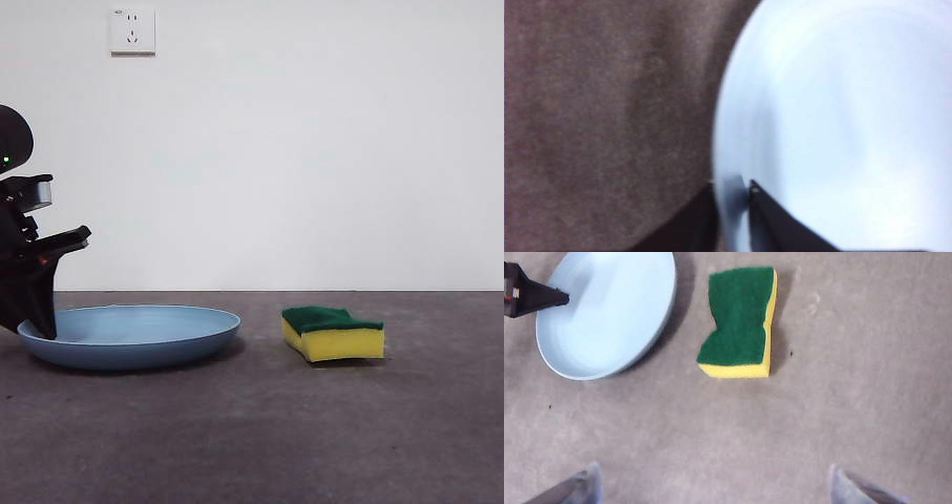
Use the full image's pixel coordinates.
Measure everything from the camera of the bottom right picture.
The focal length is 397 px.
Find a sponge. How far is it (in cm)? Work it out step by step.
Position in the image: (738, 321)
Opposite edges: (732, 377), (742, 267)
Apparent span = √((742 − 732)² + (377 − 267)²) = 110 px
Physical span ≈ 10.5 cm
Distance = focal length × physical span / apparent span = 397 × 10.5 / 110 = 37.9 cm
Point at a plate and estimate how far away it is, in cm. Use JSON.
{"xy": [608, 298], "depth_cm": 48.4}
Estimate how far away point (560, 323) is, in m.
0.50
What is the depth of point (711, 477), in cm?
36.8
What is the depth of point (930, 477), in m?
0.29
